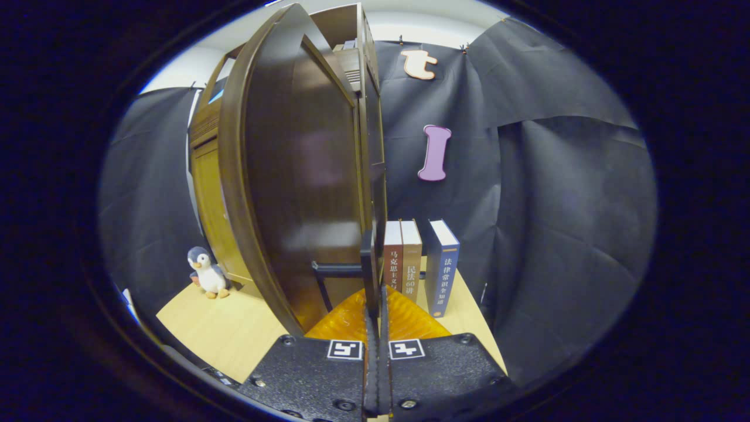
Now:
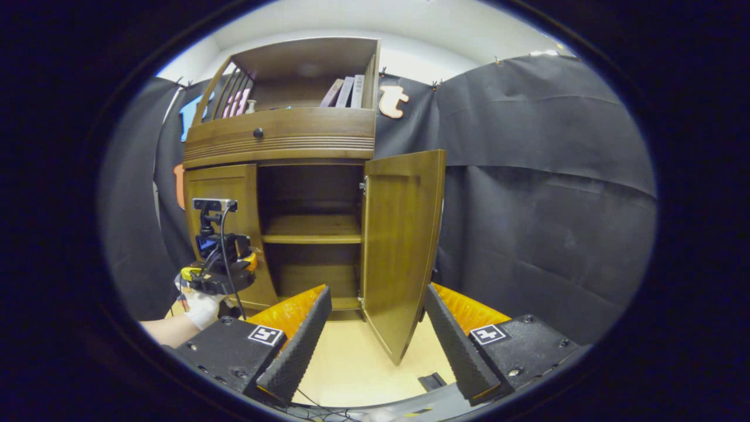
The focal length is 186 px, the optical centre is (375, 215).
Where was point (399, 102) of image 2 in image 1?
[427, 64]
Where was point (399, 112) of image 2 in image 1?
[430, 74]
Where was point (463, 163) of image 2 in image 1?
[517, 119]
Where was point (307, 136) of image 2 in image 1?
hidden
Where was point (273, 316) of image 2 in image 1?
on the gripper
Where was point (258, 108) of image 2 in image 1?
hidden
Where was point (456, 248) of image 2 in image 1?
[518, 230]
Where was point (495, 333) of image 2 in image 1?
on the gripper
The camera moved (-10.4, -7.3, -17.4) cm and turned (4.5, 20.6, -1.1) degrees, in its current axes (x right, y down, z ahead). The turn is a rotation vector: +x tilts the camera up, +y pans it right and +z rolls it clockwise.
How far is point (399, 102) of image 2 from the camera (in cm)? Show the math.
Same point in image 1: (427, 64)
Lens distortion: too large to triangulate
Depth ≈ 95.5 cm
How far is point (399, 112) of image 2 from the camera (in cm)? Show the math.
Same point in image 1: (430, 74)
Lens distortion: too large to triangulate
Depth ≈ 96.4 cm
